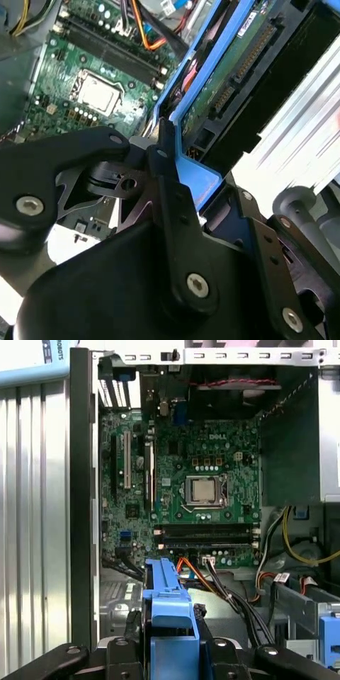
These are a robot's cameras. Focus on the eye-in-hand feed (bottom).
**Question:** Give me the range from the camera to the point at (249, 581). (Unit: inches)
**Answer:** ~18 in.

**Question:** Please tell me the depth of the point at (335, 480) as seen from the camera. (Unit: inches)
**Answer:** ~12 in.

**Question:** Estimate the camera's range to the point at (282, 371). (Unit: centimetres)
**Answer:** ~30 cm.

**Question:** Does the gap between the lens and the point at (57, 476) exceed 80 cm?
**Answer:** Nope.

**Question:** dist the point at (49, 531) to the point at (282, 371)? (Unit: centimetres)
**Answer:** ~38 cm.

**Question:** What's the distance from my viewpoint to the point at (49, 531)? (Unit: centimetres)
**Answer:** ~43 cm.

